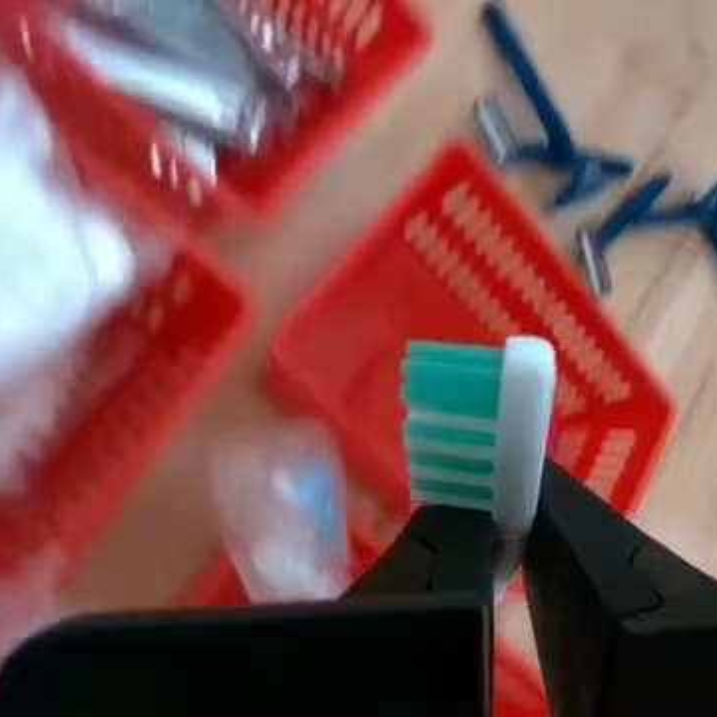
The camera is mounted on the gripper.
### How far does the toothbrush lie from the point of view of this shot, in centimeters?
7.9 cm

### Jaw opening for the toothbrush, in centimeters?
1.8 cm

